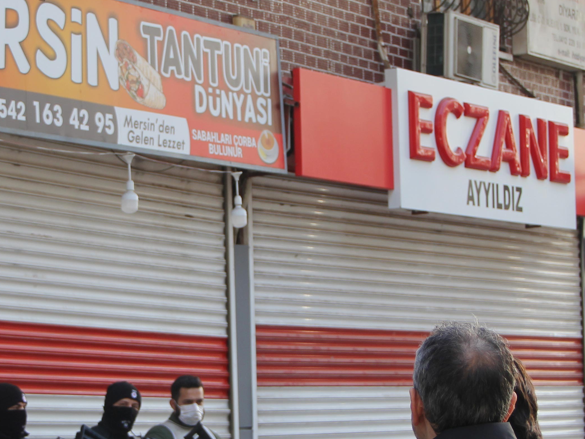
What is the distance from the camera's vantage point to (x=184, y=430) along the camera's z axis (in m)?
9.01

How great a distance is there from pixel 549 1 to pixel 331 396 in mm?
5294

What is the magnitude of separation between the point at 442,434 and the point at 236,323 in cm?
819

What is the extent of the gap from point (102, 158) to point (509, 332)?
18.6 feet

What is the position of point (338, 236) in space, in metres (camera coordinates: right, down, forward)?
(0.38, 0.14, 12.59)

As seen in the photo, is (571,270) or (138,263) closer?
(138,263)

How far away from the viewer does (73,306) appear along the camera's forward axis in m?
10.1

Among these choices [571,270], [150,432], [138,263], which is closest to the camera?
[150,432]

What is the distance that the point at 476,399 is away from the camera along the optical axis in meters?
3.31

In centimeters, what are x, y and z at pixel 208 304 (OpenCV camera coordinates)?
(-63, 64, 1127)

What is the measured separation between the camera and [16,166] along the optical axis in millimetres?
9719

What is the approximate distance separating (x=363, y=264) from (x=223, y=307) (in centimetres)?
186

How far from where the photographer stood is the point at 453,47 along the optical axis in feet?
44.4

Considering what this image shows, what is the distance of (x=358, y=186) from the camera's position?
1267 cm

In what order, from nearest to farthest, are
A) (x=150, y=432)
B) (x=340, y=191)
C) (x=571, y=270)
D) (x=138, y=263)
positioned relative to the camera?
(x=150, y=432)
(x=138, y=263)
(x=340, y=191)
(x=571, y=270)

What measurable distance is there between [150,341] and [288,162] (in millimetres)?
1816

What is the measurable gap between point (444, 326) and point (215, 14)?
8293 mm

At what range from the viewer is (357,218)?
12791 mm

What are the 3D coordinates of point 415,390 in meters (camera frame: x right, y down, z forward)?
(0.27, 0.38, 3.36)

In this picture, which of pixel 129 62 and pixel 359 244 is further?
pixel 359 244

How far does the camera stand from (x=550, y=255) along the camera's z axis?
15370mm

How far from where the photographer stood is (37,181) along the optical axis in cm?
987

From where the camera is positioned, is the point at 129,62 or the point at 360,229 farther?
the point at 360,229
